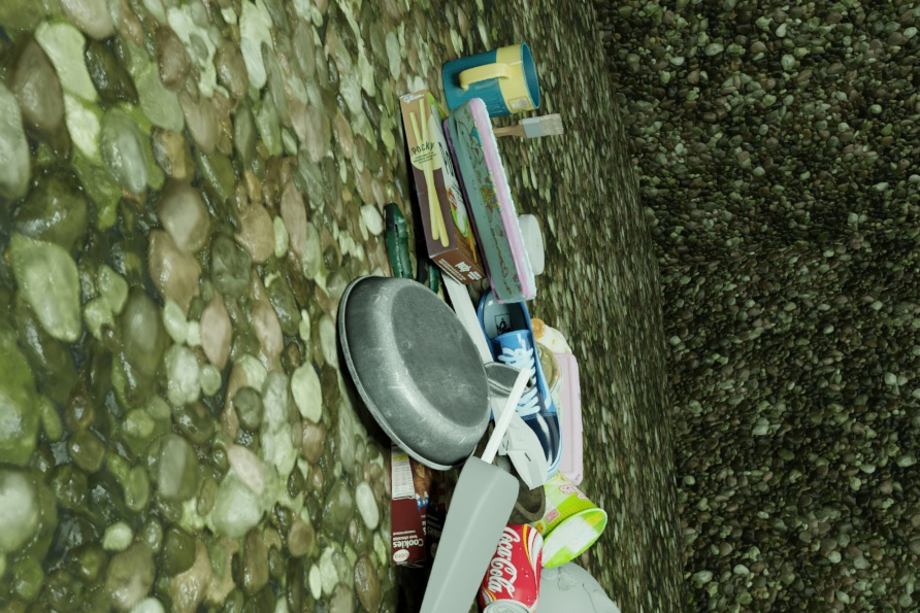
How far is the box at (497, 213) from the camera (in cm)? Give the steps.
Opposite edges: (462, 104), (518, 302)
Real span ≈ 22.3 cm
Apparent span = √((518 - 462)² + (302 - 104)²) = 206 px
Focal length ≈ 950 px
Depth = focal length × real span / apparent span = 950 × 22.3 / 206 = 102.8 cm
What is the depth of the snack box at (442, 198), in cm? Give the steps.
Opposite edges: (409, 93), (461, 283)
Real span ≈ 21.4 cm
Apparent span = √((461 - 409)² + (283 - 93)²) = 197 px
Depth = focal length × real span / apparent span = 950 × 21.4 / 197 = 103.2 cm
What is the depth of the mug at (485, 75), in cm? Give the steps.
Opposite edges: (444, 94), (536, 73)
Real span ≈ 11.8 cm
Apparent span = √((536 - 444)² + (94 - 73)²) = 94 px
Depth = focal length × real span / apparent span = 950 × 11.8 / 94 = 119.3 cm
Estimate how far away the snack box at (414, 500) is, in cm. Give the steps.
Opposite edges: (399, 448), (397, 566)
Real span ≈ 10.5 cm
Apparent span = √((399 - 397)² + (566 - 448)²) = 118 px
Depth = focal length × real span / apparent span = 950 × 10.5 / 118 = 84.5 cm
